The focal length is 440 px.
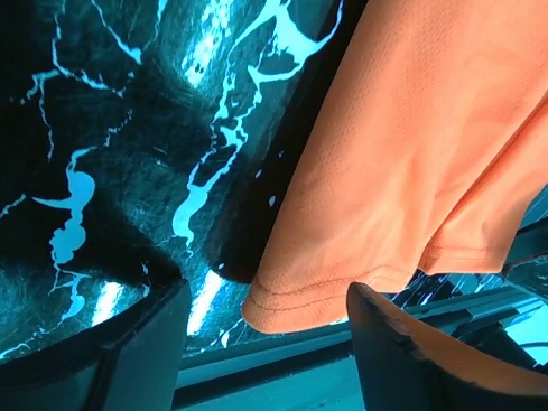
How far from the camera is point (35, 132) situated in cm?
9.0

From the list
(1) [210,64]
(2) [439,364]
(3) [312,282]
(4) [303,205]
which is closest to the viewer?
(2) [439,364]

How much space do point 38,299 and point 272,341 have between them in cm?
13.5

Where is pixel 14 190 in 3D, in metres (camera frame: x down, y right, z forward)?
(-0.003, -0.057, 0.095)

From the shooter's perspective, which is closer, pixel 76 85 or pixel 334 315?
pixel 76 85

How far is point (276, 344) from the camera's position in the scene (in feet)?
0.765

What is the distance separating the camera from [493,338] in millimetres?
498

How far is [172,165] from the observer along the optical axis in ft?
0.380

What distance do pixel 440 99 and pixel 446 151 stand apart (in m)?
0.032

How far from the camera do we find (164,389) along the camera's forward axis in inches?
4.57

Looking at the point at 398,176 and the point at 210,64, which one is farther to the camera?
the point at 398,176

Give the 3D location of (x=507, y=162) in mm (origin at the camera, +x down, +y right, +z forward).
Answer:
(-20, 111, 209)

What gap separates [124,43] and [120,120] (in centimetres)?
1.7

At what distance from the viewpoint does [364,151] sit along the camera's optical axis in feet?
0.440

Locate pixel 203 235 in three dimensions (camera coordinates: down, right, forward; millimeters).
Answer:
(10, -23, 140)

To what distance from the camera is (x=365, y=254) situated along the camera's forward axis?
0.573ft

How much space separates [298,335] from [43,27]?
20.2 cm

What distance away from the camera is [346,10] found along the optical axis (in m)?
0.117

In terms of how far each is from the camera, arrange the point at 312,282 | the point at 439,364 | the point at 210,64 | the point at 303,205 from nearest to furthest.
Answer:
the point at 439,364
the point at 210,64
the point at 303,205
the point at 312,282

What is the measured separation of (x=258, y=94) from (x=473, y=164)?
0.116 metres

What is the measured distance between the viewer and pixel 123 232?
0.120 meters

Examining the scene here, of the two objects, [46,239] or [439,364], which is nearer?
[439,364]

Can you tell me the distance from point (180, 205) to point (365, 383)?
0.072m
